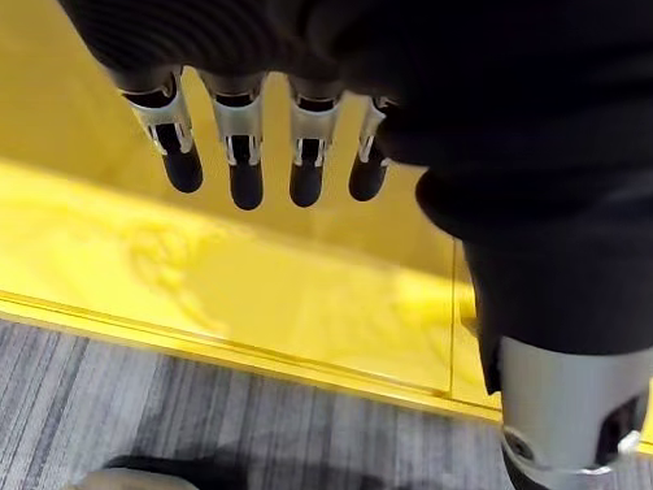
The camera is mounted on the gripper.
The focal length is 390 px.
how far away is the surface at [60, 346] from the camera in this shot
52.5 cm
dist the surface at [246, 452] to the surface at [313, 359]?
25.0 cm
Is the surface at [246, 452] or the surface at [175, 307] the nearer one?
The surface at [175, 307]
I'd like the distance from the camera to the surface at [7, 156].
38.0 cm
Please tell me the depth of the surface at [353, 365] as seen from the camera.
38.1 cm
